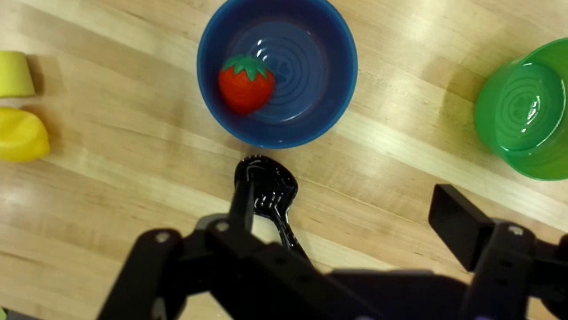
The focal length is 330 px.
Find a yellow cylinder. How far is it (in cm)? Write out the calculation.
Pixel: (16, 74)
Opposite edges: (17, 51), (17, 97)
Span in the image = 97 − 51 = 46 px
Physical span ≈ 4.0 cm
Distance from the camera = focal length × physical span ÷ span in the image = 330 × 4.0 ÷ 46 = 28.7 cm
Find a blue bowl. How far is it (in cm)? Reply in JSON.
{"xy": [306, 76], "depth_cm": 28.6}
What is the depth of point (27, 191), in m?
0.326
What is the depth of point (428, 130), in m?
0.324
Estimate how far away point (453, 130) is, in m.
0.325
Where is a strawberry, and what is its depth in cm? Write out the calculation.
Pixel: (246, 90)
Opposite edges: (226, 60), (263, 106)
Span in the image = √((263 − 226)² + (106 − 60)²) = 59 px
Physical span ≈ 4.7 cm
Distance from the camera = focal length × physical span ÷ span in the image = 330 × 4.7 ÷ 59 = 26.3 cm
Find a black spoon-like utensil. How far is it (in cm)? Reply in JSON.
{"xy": [270, 182], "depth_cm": 30.3}
